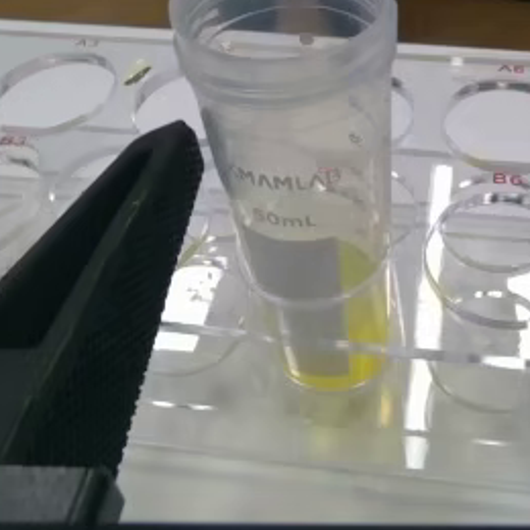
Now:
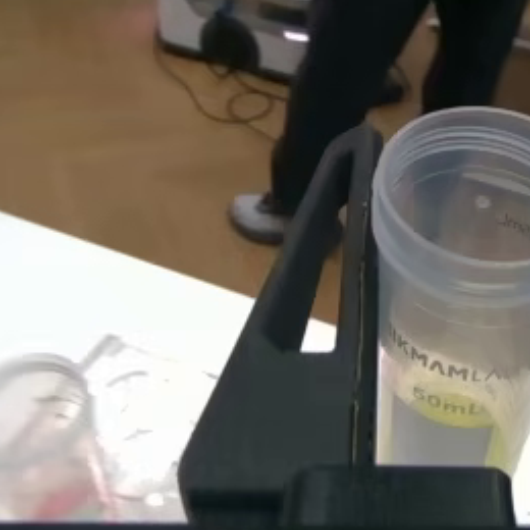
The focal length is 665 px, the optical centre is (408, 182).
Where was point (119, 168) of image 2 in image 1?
hidden
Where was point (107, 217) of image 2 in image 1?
hidden
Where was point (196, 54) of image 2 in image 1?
out of view
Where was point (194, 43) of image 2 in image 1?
out of view
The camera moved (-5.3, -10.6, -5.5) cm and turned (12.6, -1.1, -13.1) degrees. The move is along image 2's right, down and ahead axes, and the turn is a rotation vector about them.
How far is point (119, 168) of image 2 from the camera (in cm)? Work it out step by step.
In image 1: hidden, so can't triangulate
Estimated depth ~ 159.1 cm
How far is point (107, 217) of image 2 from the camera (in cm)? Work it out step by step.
In image 1: hidden, so can't triangulate
Estimated depth ~ 145.2 cm
